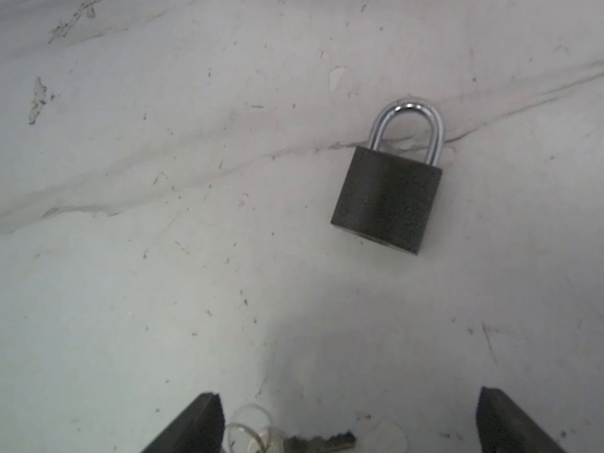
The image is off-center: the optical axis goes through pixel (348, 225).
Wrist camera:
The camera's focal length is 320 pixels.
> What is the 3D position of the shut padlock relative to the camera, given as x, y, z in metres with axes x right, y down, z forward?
[0.014, -0.009, 0.108]
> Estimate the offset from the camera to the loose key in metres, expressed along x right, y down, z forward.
[-0.019, 0.074, 0.112]
